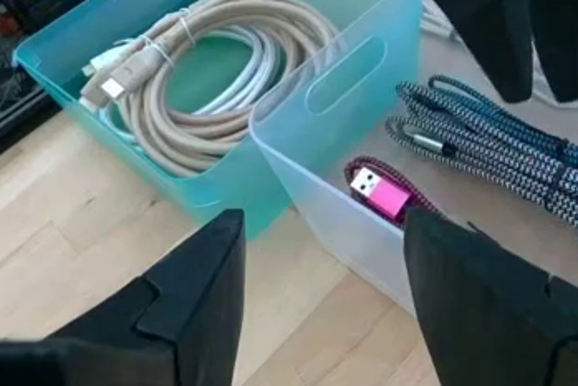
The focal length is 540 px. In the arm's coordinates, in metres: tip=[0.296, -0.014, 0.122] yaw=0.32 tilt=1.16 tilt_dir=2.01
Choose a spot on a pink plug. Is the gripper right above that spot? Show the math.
Pink plug: pixel (376, 184)
Where the gripper would land: below the picture
Error right in the picture ≈ 0.009 m
Error up in the picture ≈ 0.108 m
Picture right, in the arm's axes = (cos(yaw), sin(yaw)) = (cos(0.32), sin(0.32)) = (0.949, 0.315)
Picture up, in the arm's axes = (-sin(yaw), cos(yaw)) = (-0.315, 0.949)
Move = error right * picture right + error up * picture up = 0.009 * (0.949, 0.315) + 0.108 * (-0.315, 0.949) = (-0.025, 0.105) m
Target = tip + move = (0.296, -0.014) + (-0.025, 0.105) = (0.271, 0.091) m
Distance to move = sqrt((-0.025)^2 + 0.105^2) = 0.108 m
Lined up (within 0.02 m)? 0.108 >= 0.02, so no
